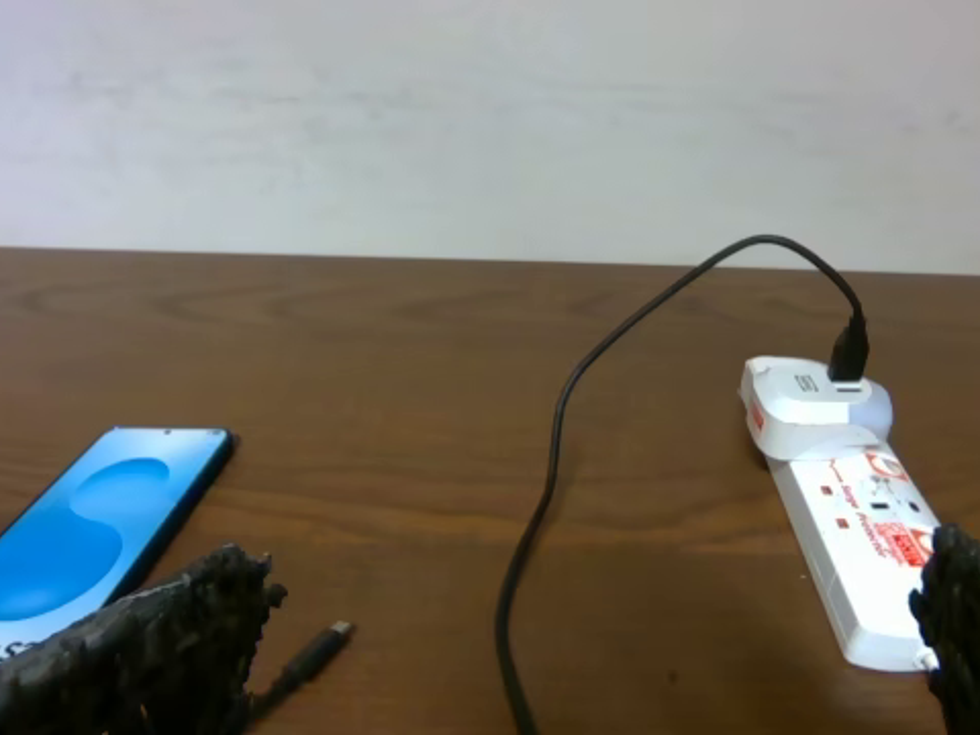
Please find the distance between the phone seen at (72,558) and the gripper's fingertips. Roughly is fine.
Answer:
31 centimeters
